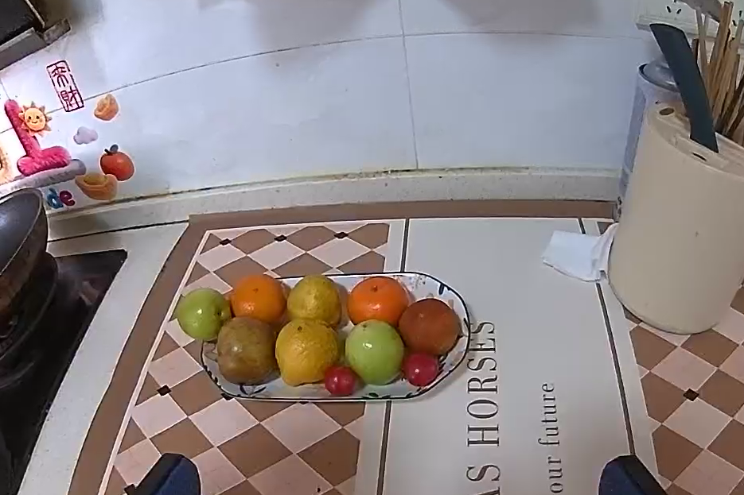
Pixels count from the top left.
### Which of the dull yellow round fruit at (305,343) or the brownish fruit at (430,326) does not have the other one to its left, from the camera's view?
The dull yellow round fruit.

### If a detector's box slid from the brownish fruit at (430,326) onto the dull yellow round fruit at (305,343) by mistake, did it slide left or right?
Left.

